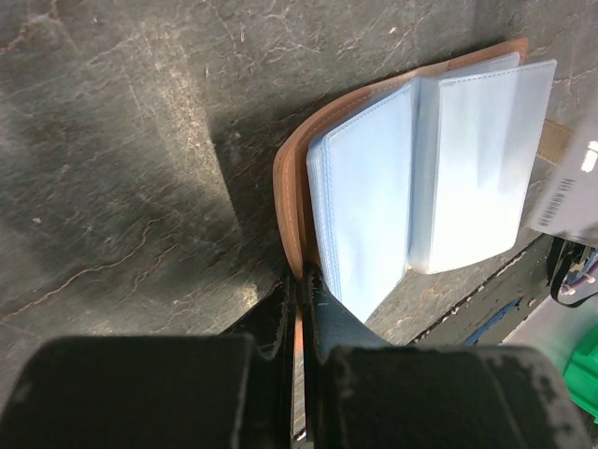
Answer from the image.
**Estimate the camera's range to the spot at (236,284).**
It's 0.139 meters away.

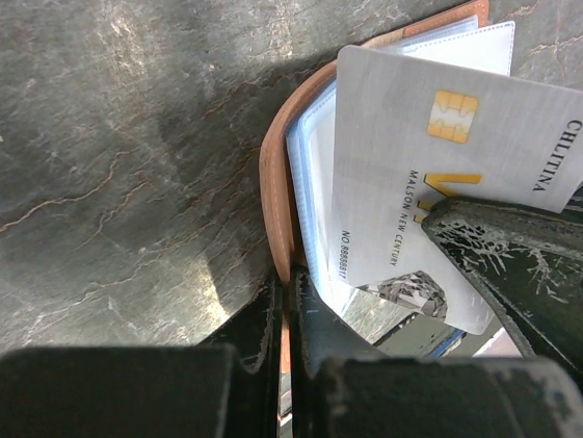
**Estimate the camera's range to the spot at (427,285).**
It's 0.129 meters away.

